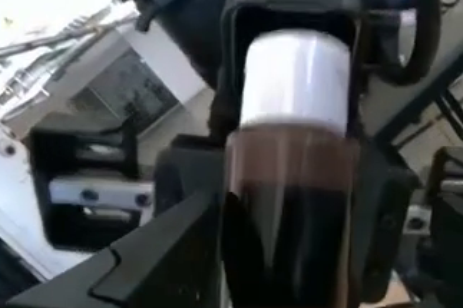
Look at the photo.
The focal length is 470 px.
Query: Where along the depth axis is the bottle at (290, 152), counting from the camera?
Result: ~10.0 cm
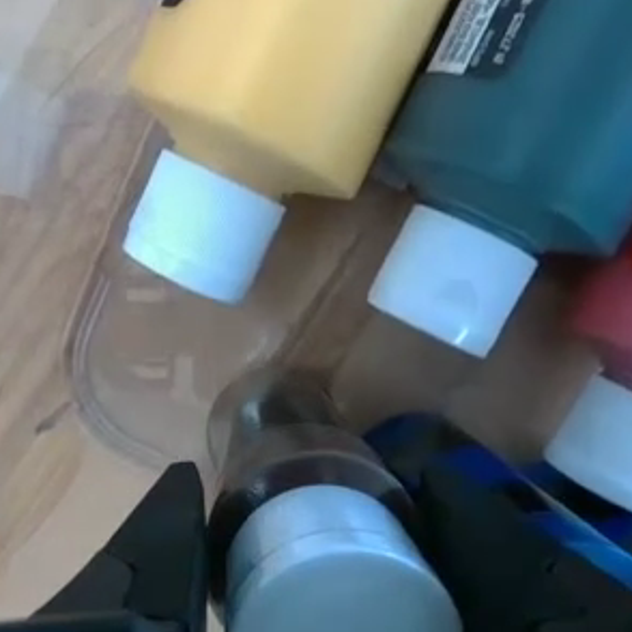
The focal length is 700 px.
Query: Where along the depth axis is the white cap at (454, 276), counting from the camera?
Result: ~12.9 cm
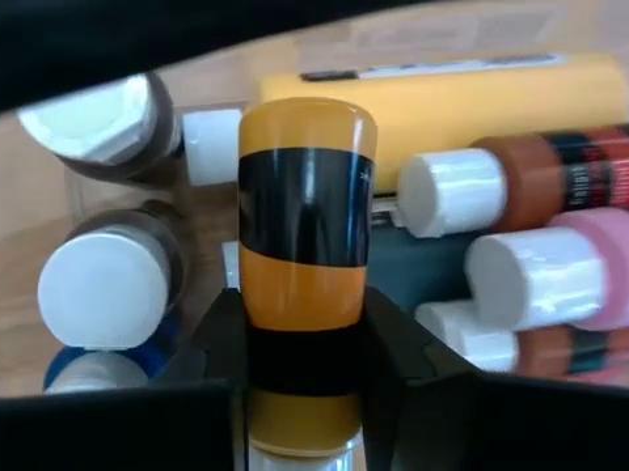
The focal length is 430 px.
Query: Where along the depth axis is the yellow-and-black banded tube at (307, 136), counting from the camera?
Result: ~8.3 cm
